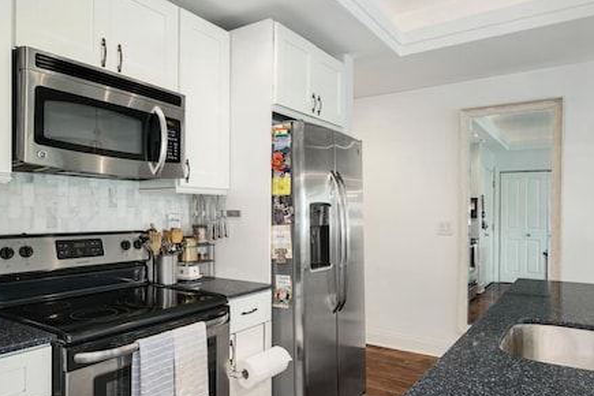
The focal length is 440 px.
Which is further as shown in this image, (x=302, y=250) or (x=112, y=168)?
(x=302, y=250)

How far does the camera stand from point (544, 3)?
2.71 m

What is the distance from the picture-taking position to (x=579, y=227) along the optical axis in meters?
3.33

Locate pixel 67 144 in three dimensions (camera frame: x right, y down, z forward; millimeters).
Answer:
(-895, -208, 1713)

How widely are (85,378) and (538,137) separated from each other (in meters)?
5.51

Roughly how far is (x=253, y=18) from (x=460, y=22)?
4.54ft

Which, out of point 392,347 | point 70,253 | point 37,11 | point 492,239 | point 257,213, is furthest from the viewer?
point 492,239

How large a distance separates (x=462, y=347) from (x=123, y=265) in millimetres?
1654

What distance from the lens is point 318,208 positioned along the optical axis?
248 centimetres

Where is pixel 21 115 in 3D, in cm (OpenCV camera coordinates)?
(-98, -29, 157)

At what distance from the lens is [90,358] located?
1.37m

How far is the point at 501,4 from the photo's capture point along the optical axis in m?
2.93

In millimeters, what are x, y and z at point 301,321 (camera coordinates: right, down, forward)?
(21, 659, 2292)

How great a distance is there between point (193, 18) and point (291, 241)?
1.26m

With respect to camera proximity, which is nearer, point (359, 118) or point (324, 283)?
point (324, 283)

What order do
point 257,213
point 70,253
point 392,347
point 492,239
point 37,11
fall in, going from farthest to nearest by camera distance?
point 492,239 > point 392,347 > point 257,213 > point 70,253 > point 37,11

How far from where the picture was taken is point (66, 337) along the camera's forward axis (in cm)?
133

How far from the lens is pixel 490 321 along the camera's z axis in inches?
61.5

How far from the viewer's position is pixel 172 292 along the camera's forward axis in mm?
2043

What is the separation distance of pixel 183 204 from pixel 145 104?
0.75 metres

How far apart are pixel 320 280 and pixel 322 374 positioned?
54 centimetres

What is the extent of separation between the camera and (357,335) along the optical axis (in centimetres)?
281

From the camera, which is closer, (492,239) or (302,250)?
(302,250)
